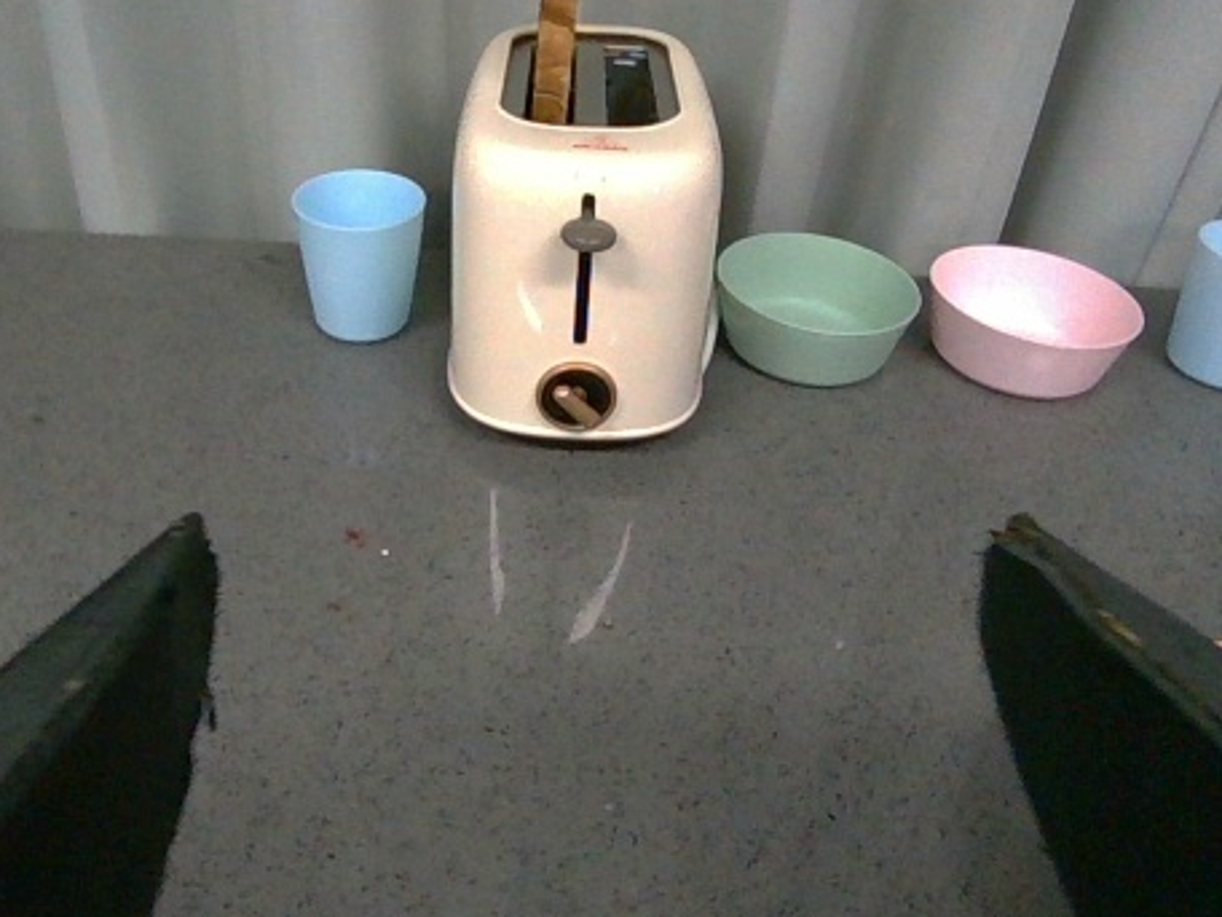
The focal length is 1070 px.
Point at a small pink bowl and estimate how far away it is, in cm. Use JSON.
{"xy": [1019, 339], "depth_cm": 59.4}
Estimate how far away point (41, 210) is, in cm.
78.3
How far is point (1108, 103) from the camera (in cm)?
65.7
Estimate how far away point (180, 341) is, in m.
0.643
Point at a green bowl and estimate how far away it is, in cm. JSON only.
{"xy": [816, 307], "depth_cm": 69.2}
